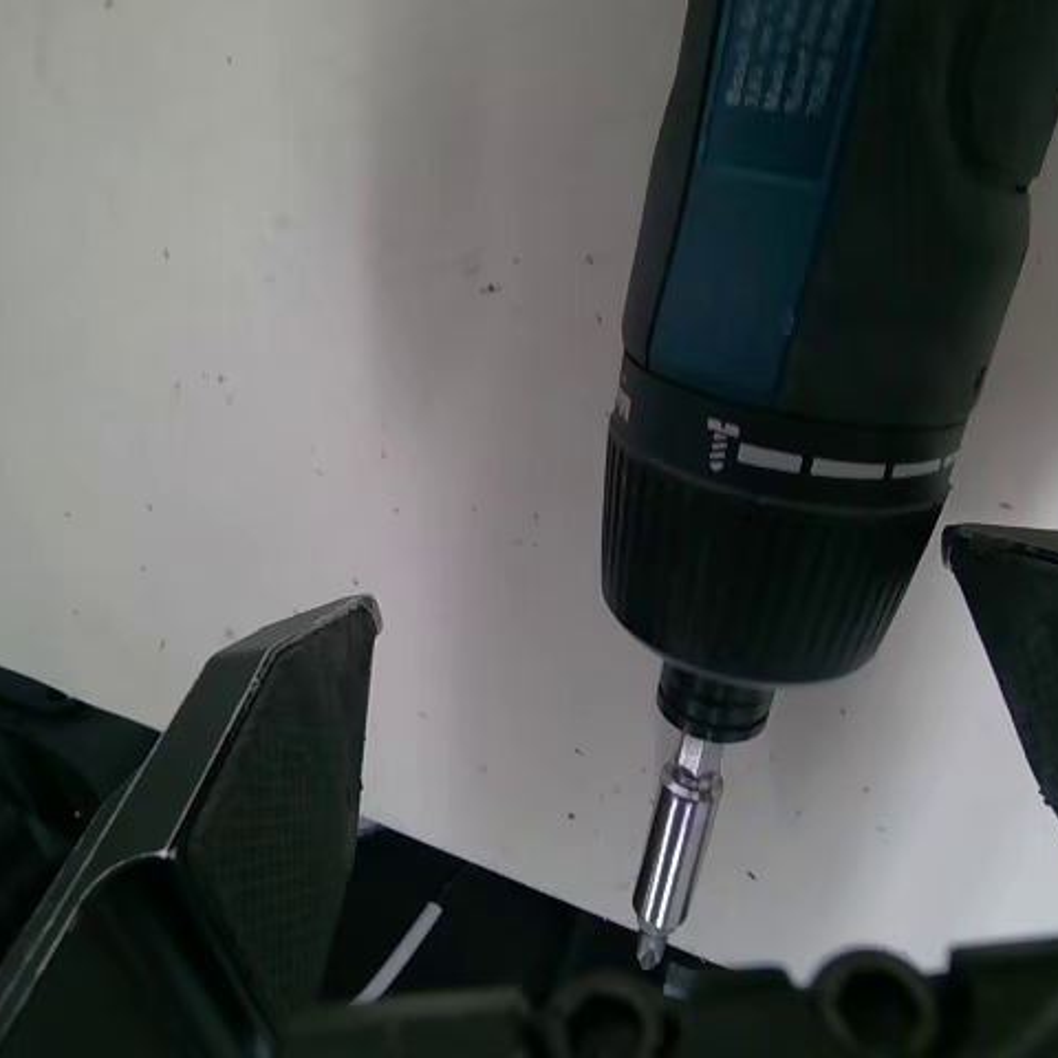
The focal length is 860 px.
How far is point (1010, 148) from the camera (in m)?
0.075
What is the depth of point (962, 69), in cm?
7.2
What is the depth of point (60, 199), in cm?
15.4
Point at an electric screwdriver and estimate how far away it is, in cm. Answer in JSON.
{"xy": [836, 329], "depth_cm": 8.1}
